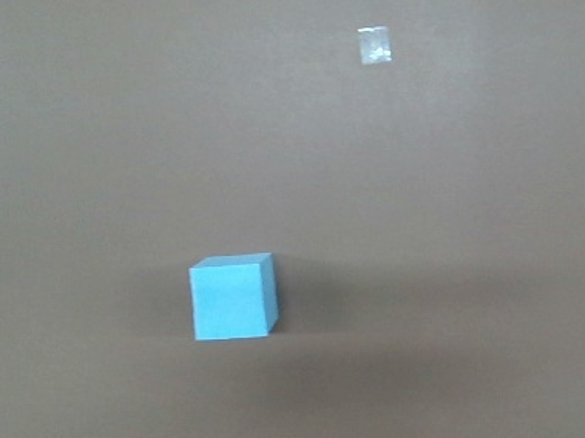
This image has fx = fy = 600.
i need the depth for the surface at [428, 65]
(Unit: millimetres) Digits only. 507
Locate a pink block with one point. pink block not found
